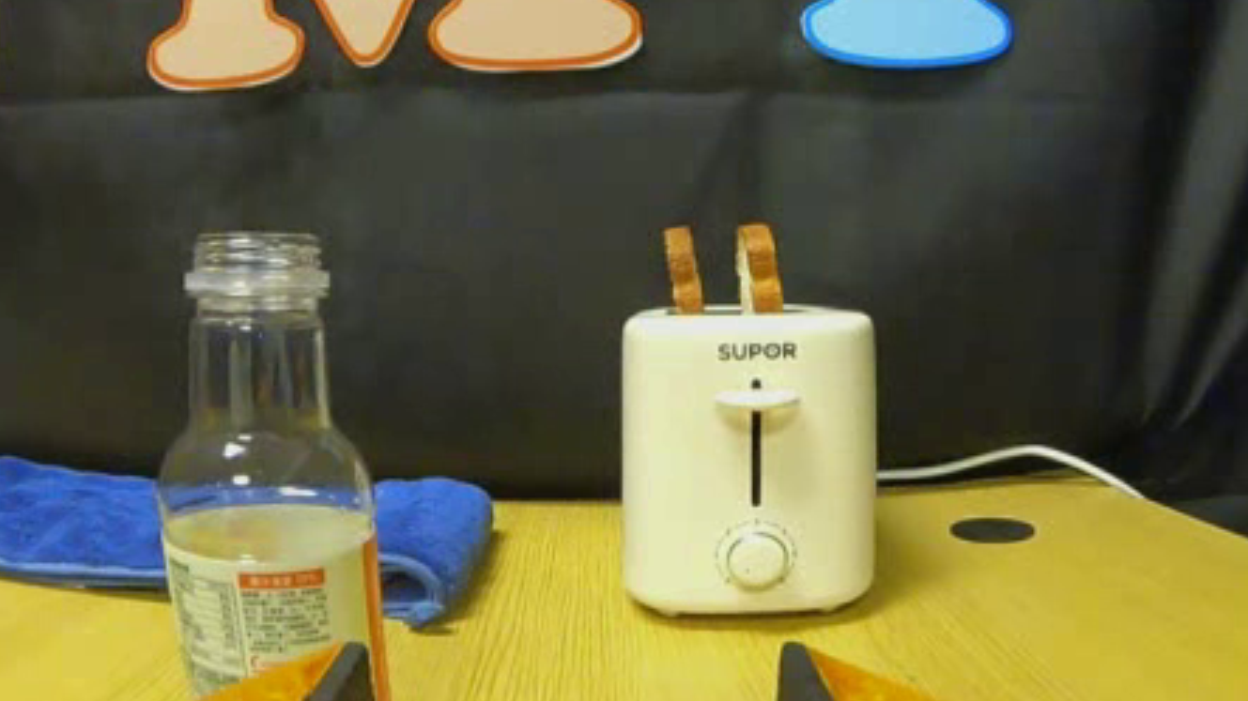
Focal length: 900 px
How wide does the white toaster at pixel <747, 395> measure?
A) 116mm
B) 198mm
A

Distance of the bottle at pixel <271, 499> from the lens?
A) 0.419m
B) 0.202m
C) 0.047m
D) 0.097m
B

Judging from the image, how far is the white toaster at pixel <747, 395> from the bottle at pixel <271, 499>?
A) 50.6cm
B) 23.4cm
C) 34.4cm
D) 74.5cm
B

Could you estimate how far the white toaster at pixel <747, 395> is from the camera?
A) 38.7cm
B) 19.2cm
A

